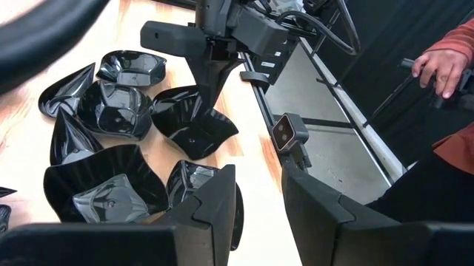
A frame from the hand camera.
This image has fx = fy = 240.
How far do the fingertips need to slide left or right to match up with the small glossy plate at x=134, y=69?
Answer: 167mm to the left
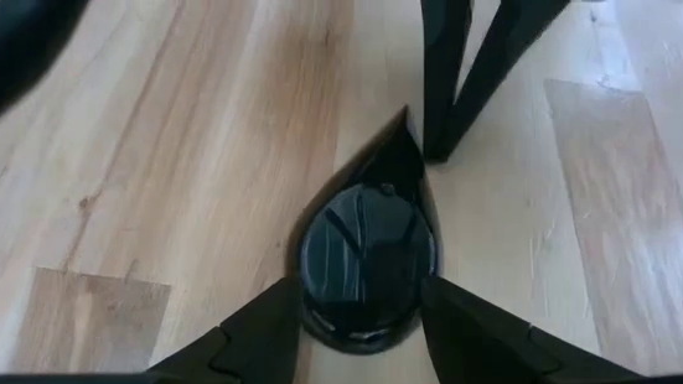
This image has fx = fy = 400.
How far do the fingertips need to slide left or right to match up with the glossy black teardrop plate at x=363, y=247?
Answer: 1mm to the right
